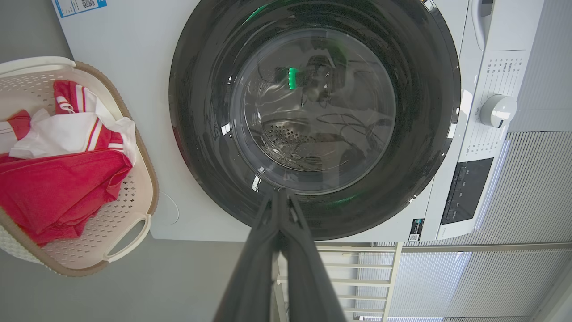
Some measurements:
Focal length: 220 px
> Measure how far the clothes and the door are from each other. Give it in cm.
40.8 centimeters.
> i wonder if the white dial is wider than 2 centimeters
Yes.
